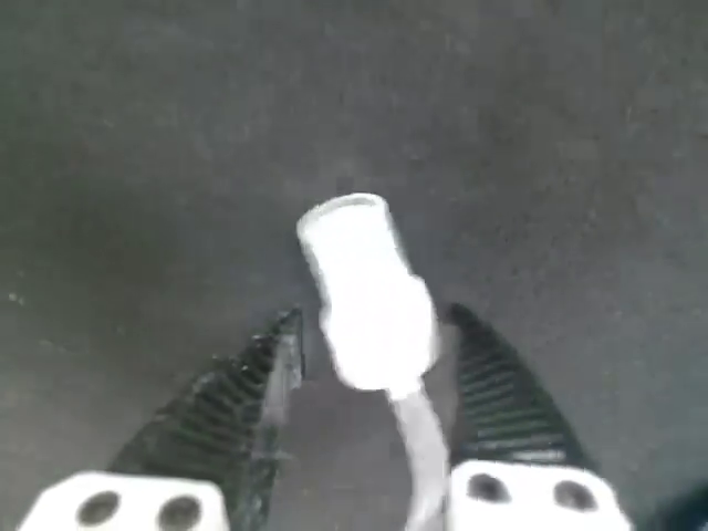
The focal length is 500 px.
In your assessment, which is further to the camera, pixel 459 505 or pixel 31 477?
pixel 31 477

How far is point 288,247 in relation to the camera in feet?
0.395

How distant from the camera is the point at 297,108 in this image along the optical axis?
0.101 meters

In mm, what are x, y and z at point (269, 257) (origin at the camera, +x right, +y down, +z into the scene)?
(-19, -1, 121)

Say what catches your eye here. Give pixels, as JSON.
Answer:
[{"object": "translucent tube", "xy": [426, 454]}]

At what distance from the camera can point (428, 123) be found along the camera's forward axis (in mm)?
108

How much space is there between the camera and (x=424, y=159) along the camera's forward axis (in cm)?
11.3

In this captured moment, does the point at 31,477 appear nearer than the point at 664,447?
Yes

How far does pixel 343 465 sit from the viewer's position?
0.179 m

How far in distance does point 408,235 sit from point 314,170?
0.030m

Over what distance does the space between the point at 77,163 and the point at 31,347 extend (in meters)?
0.053

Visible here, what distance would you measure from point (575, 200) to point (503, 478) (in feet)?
0.249

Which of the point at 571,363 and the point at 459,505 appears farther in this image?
the point at 571,363

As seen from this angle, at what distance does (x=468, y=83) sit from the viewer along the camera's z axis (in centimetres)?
10.5

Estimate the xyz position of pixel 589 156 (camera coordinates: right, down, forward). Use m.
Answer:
(0.058, -0.025, 0.121)

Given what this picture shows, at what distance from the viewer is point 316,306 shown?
13.2 centimetres

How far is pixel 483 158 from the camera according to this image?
11.6 cm

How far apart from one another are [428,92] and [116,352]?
0.100 m
